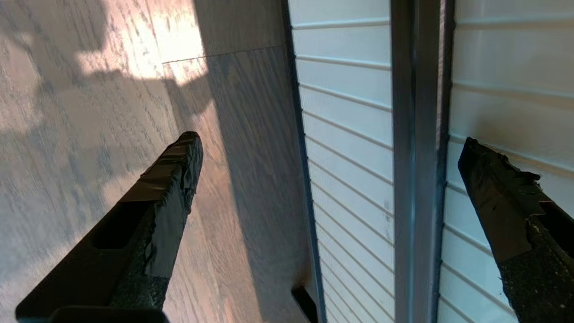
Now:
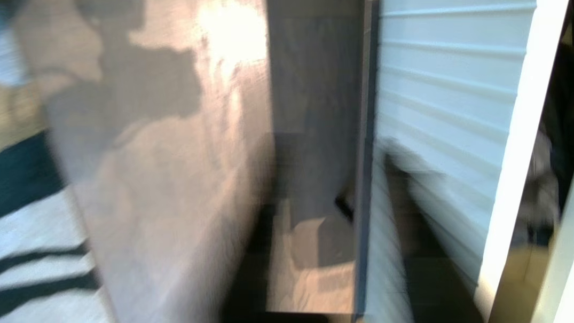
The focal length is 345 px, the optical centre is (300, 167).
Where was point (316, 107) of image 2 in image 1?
[244, 181]
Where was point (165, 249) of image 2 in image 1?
out of view
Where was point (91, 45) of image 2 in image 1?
out of view
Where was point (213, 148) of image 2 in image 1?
hidden
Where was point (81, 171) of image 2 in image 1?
out of view
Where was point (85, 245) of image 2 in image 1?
out of view
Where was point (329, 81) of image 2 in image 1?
[256, 143]
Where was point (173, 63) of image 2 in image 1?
out of view
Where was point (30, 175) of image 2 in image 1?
out of view
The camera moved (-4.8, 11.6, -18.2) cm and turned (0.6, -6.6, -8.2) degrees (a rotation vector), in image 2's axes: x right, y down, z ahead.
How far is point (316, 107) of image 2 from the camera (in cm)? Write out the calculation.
Match in image 1: (244, 181)
Lens distortion: small
With the camera's turn undone = (244, 181) rotated by (-0.6, 6.6, 8.2) degrees = (282, 179)
Shift in y = 179 - 107 = 72 px
Pixels from centre = 179 - 167 = 12 px
Depth = (focal length · move down - pixels from centre · move ahead) / shift = (345 · 11.6 - 12 · (-18.2)) / 72 = (4002 - (-218.4)) / 72 = 4220.4 / 72 = 58.6 cm
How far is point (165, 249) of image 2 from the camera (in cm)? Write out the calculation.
Match in image 1: out of view, so can't triangulate
Depth ≈ 61.0 cm
